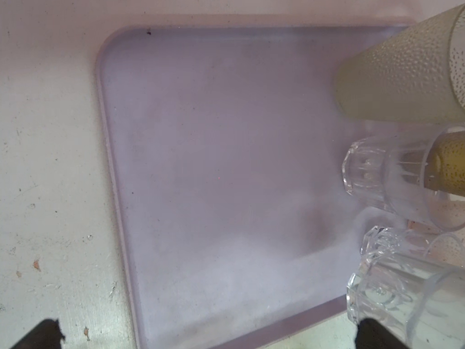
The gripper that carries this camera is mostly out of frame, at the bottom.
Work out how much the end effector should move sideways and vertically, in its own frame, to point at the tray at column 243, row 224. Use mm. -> right 34 mm, down 82 mm
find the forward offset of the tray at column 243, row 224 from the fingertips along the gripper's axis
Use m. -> 0.164 m
